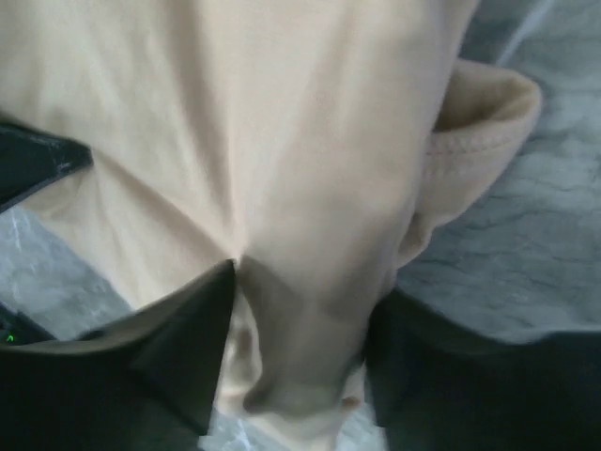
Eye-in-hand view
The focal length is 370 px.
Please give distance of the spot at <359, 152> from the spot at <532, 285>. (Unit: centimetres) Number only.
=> 7.8
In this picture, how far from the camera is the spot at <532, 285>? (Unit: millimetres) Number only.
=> 117
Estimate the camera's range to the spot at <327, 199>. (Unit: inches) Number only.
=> 3.7
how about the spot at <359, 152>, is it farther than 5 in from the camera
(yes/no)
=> no
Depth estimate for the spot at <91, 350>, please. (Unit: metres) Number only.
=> 0.059
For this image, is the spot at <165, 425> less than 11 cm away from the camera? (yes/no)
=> yes
